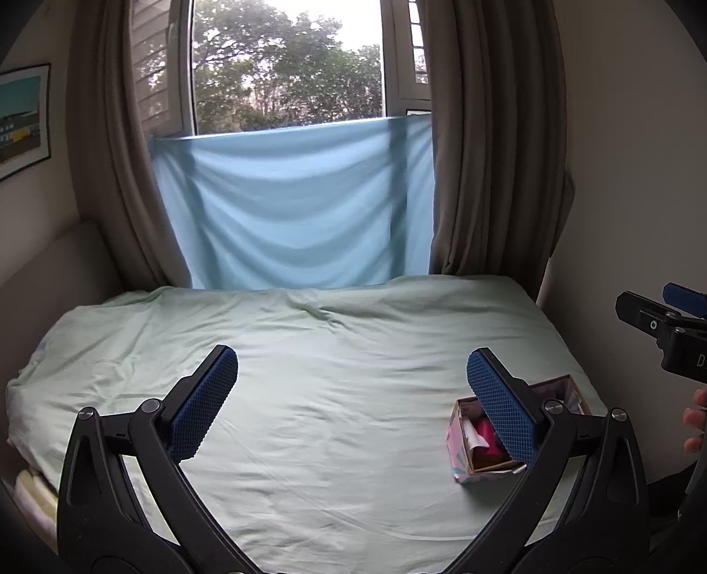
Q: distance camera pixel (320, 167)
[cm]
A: About 102.3 cm.
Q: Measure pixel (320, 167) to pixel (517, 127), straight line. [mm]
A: About 795 mm.
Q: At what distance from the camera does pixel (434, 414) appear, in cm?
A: About 58.8 cm.
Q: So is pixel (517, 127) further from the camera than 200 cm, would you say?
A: No.
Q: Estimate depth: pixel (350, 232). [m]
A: About 1.176 m.
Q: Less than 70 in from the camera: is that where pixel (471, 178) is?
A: Yes.
